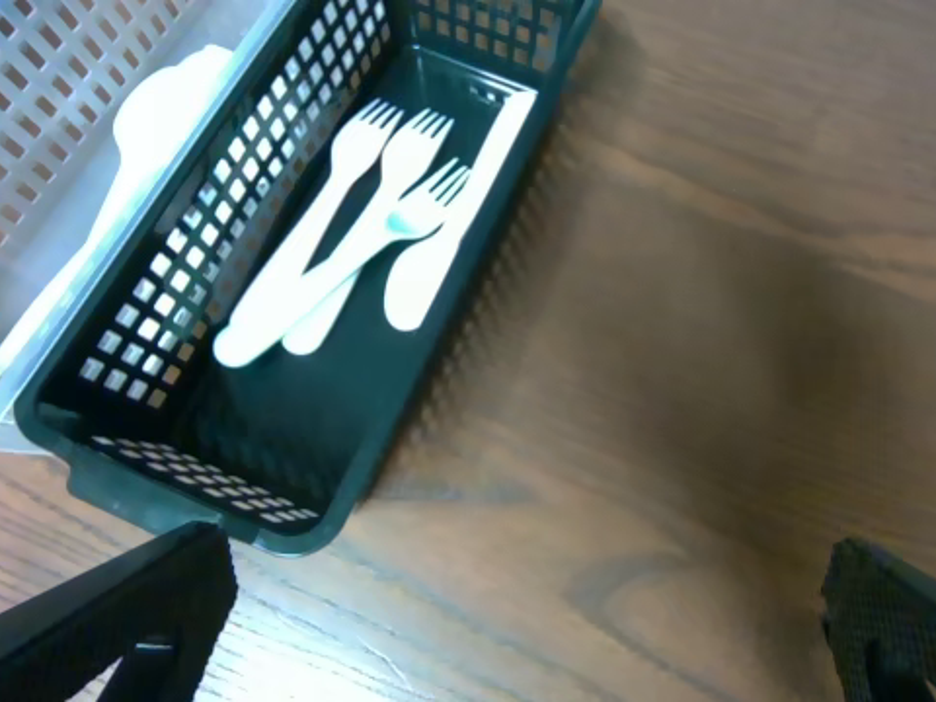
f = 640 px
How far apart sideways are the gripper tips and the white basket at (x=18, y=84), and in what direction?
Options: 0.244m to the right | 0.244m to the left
0.244m to the left
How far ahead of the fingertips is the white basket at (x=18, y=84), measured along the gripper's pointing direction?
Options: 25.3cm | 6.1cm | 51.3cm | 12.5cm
25.3cm
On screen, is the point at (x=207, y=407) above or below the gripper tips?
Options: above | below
above
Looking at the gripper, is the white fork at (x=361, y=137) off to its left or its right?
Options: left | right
left
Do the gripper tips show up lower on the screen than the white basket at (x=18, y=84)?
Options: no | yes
yes
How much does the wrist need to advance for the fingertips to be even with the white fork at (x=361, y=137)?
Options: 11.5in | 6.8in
11.5in
